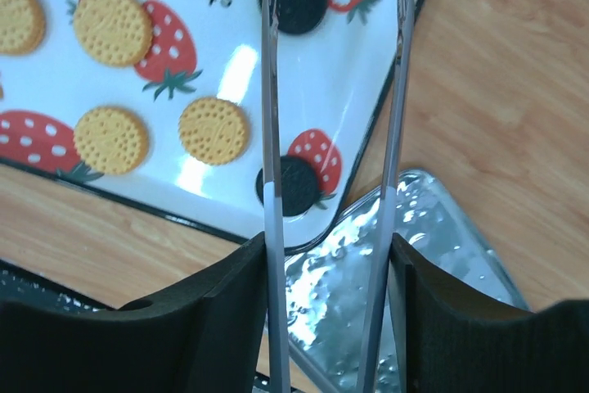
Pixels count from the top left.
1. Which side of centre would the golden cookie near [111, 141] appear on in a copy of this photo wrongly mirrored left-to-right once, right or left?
right
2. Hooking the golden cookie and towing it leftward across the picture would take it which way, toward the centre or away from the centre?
away from the centre
